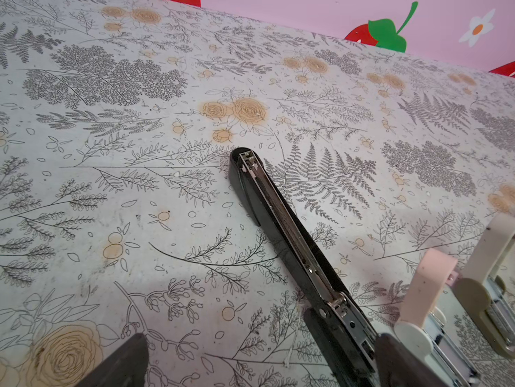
[INFO] side shift to align with the beige stapler at (488,282) (centimeters; positive means right): 19.6
[INFO] jaw tips to the beige stapler at (488,282) forward along the approach axis (centimeters): 9.1
